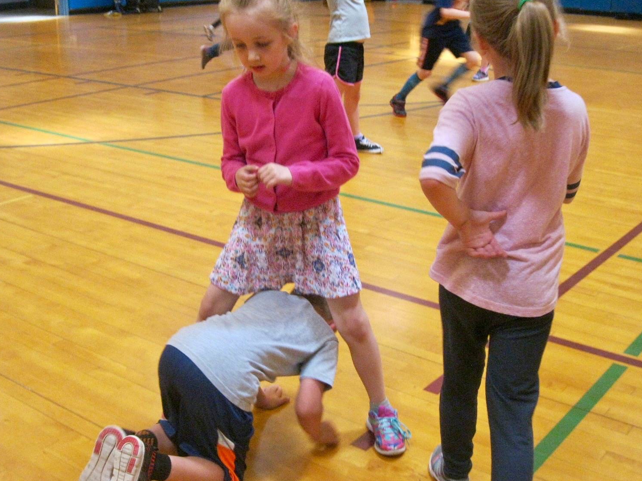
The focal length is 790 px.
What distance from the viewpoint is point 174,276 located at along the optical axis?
2968mm

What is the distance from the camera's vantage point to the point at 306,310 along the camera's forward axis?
1.86m

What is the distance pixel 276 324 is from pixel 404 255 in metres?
1.44

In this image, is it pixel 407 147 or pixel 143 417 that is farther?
pixel 407 147

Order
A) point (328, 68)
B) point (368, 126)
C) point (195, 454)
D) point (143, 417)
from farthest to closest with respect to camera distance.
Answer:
point (368, 126) > point (328, 68) > point (143, 417) > point (195, 454)

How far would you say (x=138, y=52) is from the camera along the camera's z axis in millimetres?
8782

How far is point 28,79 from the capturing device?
7.05 metres

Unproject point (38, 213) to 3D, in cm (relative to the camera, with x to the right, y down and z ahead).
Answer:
(-129, -12, 363)

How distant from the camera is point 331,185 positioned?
5.88 ft

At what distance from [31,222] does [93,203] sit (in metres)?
0.35

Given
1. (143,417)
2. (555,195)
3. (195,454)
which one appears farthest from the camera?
(143,417)

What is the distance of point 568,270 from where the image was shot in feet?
10.1

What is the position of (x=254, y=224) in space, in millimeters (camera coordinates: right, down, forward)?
(-160, -38, 1912)

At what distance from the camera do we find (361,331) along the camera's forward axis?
6.29 ft

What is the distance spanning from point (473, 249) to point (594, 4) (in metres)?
13.7

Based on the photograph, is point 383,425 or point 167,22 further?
point 167,22

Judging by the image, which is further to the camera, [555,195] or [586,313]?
[586,313]

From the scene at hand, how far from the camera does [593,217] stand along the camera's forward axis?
145 inches

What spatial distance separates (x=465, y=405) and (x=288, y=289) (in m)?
1.27

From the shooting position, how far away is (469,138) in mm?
1373

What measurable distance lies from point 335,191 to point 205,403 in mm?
580

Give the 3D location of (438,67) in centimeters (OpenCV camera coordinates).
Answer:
(120, -176, 808)

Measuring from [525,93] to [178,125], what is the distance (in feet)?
14.3
